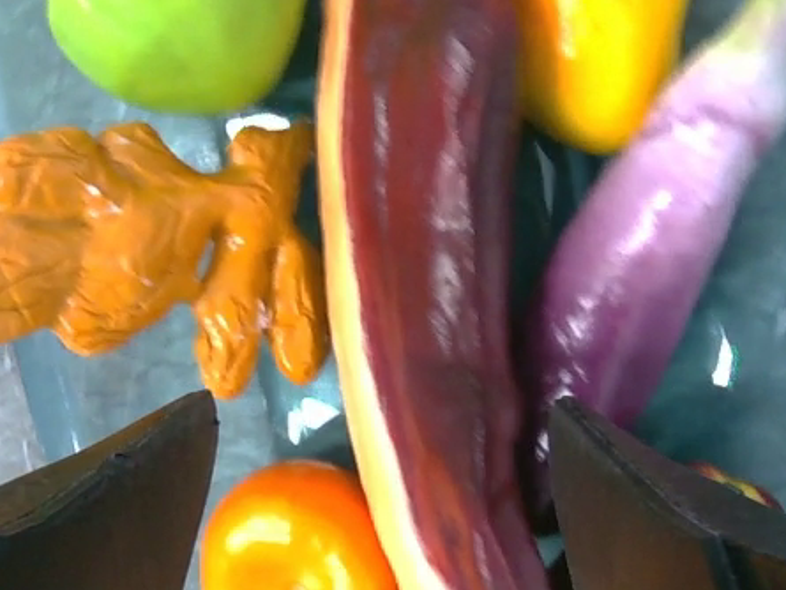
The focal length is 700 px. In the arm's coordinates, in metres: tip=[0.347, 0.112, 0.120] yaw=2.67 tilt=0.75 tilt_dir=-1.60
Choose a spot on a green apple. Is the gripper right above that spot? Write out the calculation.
Green apple: at (173, 0)
Going straight down, the gripper lands at: (435, 369)
Offset right in the picture ≈ -0.073 m
Offset up in the picture ≈ 0.096 m
Picture right, in the arm's axes = (cos(yaw), sin(yaw)) = (cos(2.67), sin(2.67)) = (-0.891, 0.454)
Picture up, in the arm's axes = (-sin(yaw), cos(yaw)) = (-0.454, -0.891)
Move = offset right × picture right + offset up × picture up = -0.073 × (-0.891, 0.454) + 0.096 × (-0.454, -0.891) = (0.021, -0.119) m
Target = tip + move = (0.347, 0.112) + (0.021, -0.119) = (0.368, -0.007) m
Length of the move = √(0.021² + (-0.119)²) = 0.121 m
Lined up (within 0.02 m)? 0.121 ≥ 0.02, so no
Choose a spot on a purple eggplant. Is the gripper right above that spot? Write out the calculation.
Purple eggplant: at (633, 258)
Going straight down, the gripper lands at: (435, 369)
Offset right in the picture ≈ 0.046 m
Offset up in the picture ≈ 0.028 m
Picture right, in the arm's axes = (cos(yaw), sin(yaw)) = (cos(2.67), sin(2.67)) = (-0.891, 0.454)
Picture up, in the arm's axes = (-sin(yaw), cos(yaw)) = (-0.454, -0.891)
Move = offset right × picture right + offset up × picture up = 0.046 × (-0.891, 0.454) + 0.028 × (-0.454, -0.891) = (-0.054, -0.004) m
Target = tip + move = (0.347, 0.112) + (-0.054, -0.004) = (0.293, 0.108) m
Length of the move = √((-0.054)² + (-0.004)²) = 0.054 m
Lined up (within 0.02 m)? 0.054 ≥ 0.02, so no
